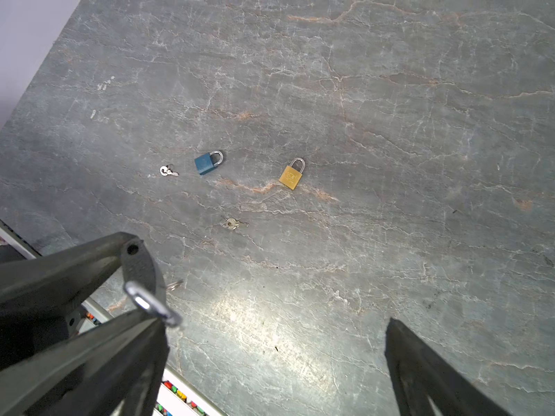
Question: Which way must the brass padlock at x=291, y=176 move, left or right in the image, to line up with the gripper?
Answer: left

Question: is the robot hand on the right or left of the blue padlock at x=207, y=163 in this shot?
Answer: right

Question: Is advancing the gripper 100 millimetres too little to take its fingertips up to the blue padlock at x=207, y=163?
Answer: Yes

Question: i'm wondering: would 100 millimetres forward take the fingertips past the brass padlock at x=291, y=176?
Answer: No

